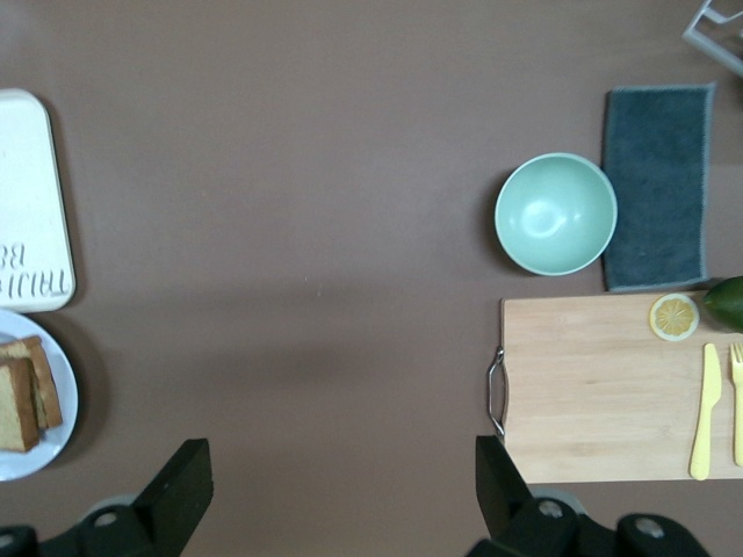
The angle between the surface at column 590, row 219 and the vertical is 42 degrees.
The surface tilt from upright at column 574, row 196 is 56 degrees.
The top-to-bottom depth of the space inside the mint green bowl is 0.038m.
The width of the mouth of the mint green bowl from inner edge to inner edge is 0.124m.
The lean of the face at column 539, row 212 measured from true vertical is 85 degrees.
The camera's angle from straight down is 5 degrees.
